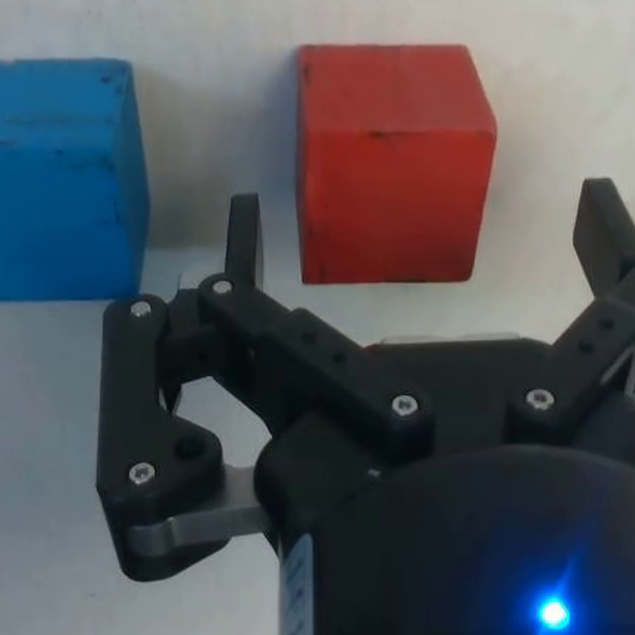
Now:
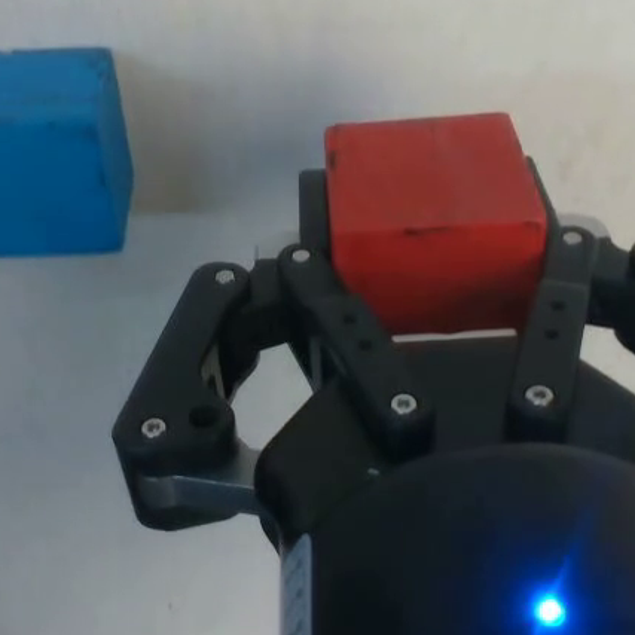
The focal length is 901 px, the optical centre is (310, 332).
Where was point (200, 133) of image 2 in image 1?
[228, 159]
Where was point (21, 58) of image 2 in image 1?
[26, 70]
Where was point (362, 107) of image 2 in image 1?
hidden
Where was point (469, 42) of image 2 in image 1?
[543, 63]
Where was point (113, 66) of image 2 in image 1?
[133, 81]
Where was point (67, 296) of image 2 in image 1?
[71, 335]
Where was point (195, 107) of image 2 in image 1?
[224, 130]
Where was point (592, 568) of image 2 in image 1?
on the gripper
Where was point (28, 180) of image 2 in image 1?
[30, 214]
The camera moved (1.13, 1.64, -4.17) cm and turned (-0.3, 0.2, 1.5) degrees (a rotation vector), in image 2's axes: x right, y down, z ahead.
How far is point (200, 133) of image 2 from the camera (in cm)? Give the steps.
In image 1: (228, 159)
Lens distortion: small
With the camera's turn undone = (228, 159) rotated by (0.3, -0.2, -1.5) degrees = (220, 156)
Parallax in y = 156 - 133 = 23 px
Pixels from centre = 156 - 332 = -176 px
Depth = (focal length * move down - pixels from centre * move ahead) / parallax = (901 * 1.64 - (-176) * (-4.17)) / 23 = (1477.64 - 733.92) / 23 = 743.72 / 23 = 32.3 cm
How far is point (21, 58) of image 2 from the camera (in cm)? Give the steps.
In image 1: (26, 70)
Lens distortion: small
With the camera's turn undone = (26, 70) rotated by (0.3, -0.2, -1.5) degrees = (15, 72)
Parallax in y = 72 - 58 = 14 px
Pixels from centre = 72 - 332 = -260 px
Depth = (focal length * move down - pixels from centre * move ahead) / parallax = (901 * 1.64 - (-260) * (-4.17)) / 14 = (1477.64 - 1084.2) / 14 = 393.44 / 14 = 28.1 cm
